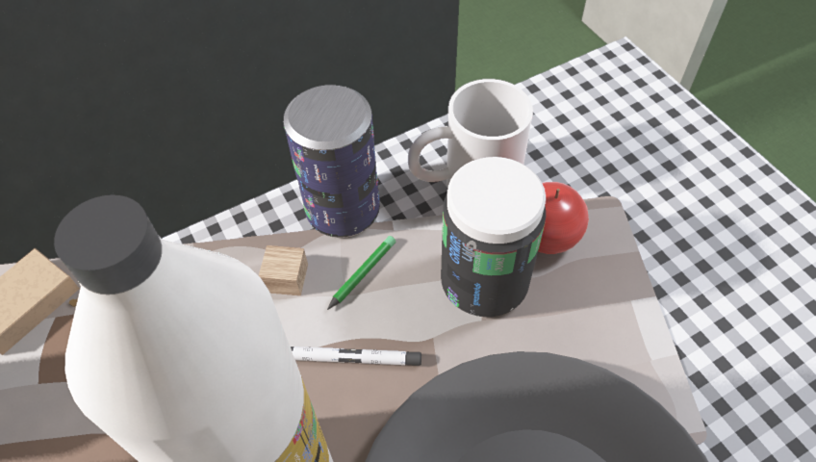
Please estimate how far the can at x=334, y=159 lies from the pen at x=362, y=271.
Answer:
106 millimetres
distance from the jar at x=491, y=235 to the mug at x=481, y=117?
Answer:
182 millimetres
Guess how far the spot at x=612, y=218 is from the lens.
Answer:
607 millimetres
Can you tell how far the mug at x=481, y=117 is from the camera?
Answer:
611 millimetres
From this vantage point, how far off is the can at x=334, y=159?
Answer:
512 millimetres
the camera and the jar at x=491, y=235 more than 200 millimetres apart? Return a boolean.
Answer:
true
